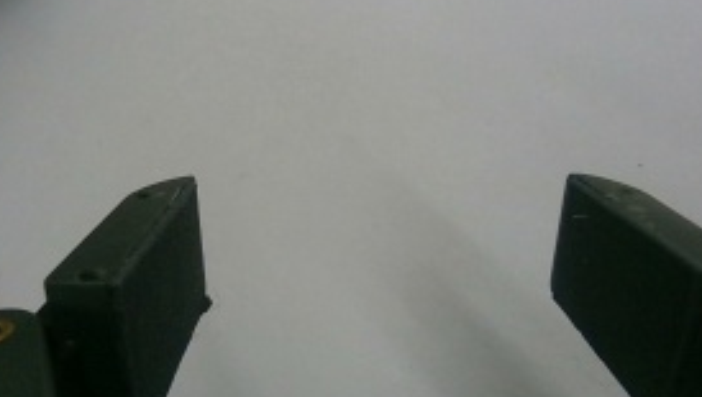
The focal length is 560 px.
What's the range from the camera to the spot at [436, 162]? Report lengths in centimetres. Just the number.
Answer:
18.5
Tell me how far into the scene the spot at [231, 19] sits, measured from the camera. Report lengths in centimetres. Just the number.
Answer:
26.8
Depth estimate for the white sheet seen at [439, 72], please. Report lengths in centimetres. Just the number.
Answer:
20.7
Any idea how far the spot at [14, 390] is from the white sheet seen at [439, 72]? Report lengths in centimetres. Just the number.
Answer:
17.7
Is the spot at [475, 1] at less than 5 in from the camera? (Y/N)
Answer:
N
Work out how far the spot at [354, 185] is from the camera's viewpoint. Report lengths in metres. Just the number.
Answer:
0.191
